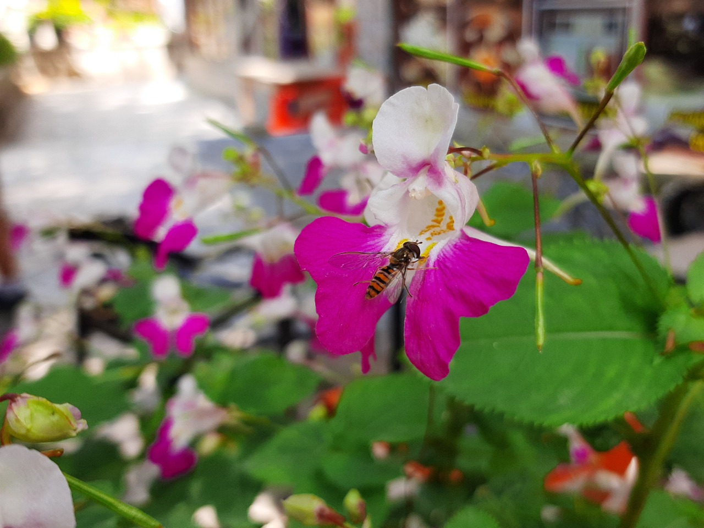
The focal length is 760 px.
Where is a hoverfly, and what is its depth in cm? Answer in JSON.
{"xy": [384, 273], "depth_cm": 10.4}
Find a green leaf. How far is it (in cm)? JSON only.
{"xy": [576, 345], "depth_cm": 11.5}
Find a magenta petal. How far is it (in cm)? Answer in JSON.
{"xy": [456, 298], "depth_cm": 9.7}
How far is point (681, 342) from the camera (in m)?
0.11
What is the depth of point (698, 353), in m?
0.11
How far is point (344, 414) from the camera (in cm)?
15.8
